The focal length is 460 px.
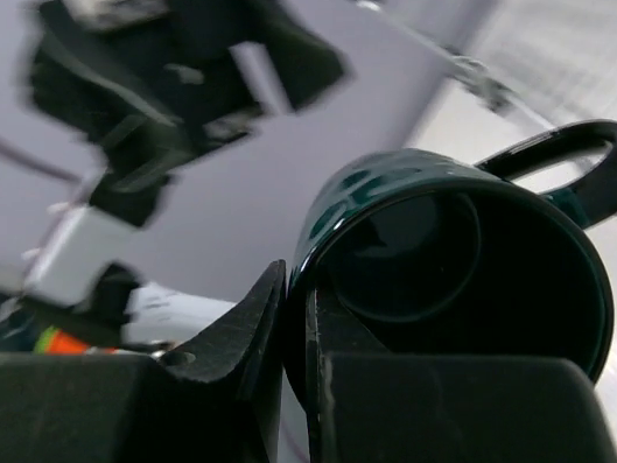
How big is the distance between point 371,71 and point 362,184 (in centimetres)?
66.7

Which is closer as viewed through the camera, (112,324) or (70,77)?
(70,77)

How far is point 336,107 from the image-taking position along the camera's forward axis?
2.556 feet

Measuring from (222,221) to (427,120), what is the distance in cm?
40.9

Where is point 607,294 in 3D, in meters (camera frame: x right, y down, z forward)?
(0.086, 0.018, 0.130)

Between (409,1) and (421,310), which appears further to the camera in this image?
(409,1)

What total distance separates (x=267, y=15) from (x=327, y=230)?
0.173m

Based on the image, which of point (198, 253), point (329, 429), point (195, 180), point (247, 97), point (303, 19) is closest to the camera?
point (329, 429)

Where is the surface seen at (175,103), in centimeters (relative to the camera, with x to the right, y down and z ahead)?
(-7.6, -7.3, 25.9)

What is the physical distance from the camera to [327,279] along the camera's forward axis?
0.123 meters

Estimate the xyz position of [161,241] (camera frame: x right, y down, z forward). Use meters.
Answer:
(-0.273, 0.019, 0.856)

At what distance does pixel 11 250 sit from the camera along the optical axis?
816 mm

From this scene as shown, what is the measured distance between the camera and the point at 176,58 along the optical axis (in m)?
0.267

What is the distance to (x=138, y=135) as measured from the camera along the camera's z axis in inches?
8.95

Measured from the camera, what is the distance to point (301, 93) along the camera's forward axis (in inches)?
10.05

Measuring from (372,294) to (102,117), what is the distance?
0.162 metres

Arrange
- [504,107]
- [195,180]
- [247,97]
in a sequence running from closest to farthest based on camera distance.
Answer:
[247,97] < [504,107] < [195,180]

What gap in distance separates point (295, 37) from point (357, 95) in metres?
0.564

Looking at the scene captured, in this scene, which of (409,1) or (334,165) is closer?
(409,1)

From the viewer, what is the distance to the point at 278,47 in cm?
25.3

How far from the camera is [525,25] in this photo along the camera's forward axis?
2.054 feet

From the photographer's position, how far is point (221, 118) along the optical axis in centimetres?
27.4

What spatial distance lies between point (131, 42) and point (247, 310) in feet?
0.729
